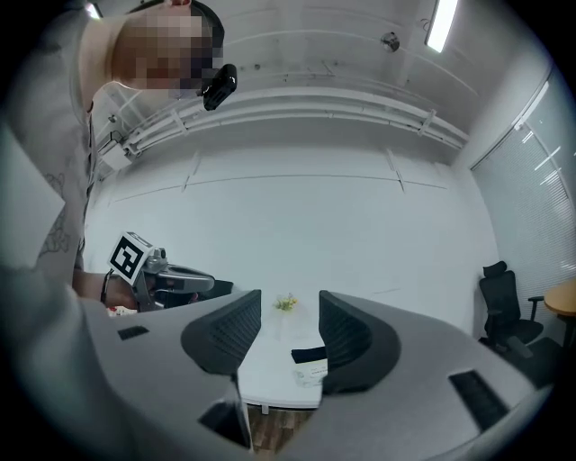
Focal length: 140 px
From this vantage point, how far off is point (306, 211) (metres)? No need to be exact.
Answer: 1.11 metres
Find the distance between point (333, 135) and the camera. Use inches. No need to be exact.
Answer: 56 inches
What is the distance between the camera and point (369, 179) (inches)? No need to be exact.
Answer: 47 inches
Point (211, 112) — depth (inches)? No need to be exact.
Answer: 44 inches
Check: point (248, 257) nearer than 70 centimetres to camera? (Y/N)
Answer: N
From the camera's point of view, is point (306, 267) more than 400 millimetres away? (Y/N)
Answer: Y
